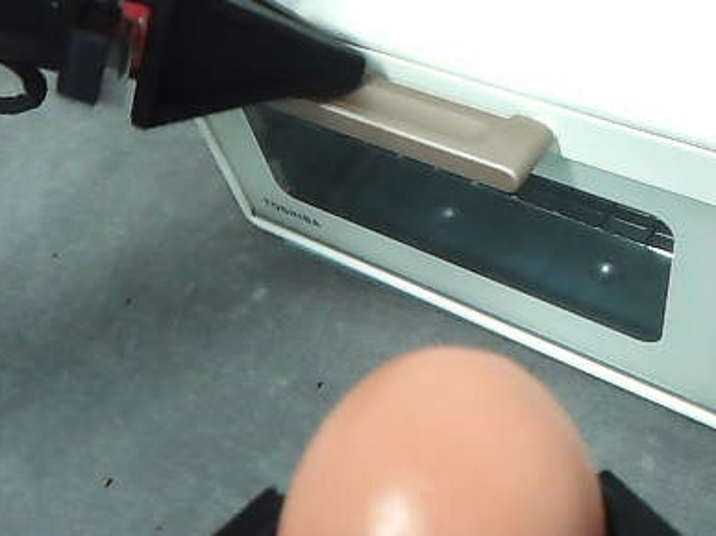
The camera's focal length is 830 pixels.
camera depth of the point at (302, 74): 31.2 centimetres.
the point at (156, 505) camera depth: 44.3 centimetres.
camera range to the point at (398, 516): 9.0 centimetres.
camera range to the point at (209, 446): 45.8 centimetres.
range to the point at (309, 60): 31.0 centimetres.
